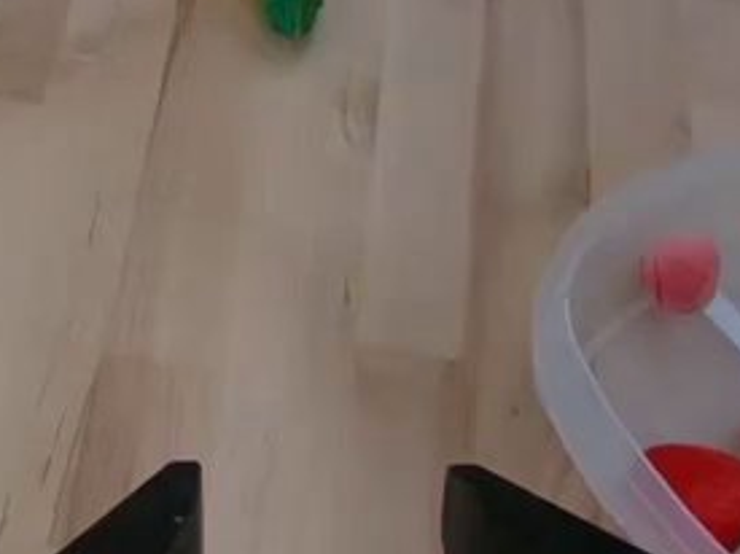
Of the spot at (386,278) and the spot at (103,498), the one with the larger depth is the spot at (386,278).
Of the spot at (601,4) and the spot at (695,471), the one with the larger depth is the spot at (601,4).
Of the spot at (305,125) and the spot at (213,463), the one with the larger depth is the spot at (305,125).
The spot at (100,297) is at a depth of 32.1 centimetres.
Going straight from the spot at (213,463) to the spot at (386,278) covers 10.3 centimetres.
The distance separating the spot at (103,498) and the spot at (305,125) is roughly 18.0 centimetres.
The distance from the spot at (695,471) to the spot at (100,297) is 21.8 centimetres.
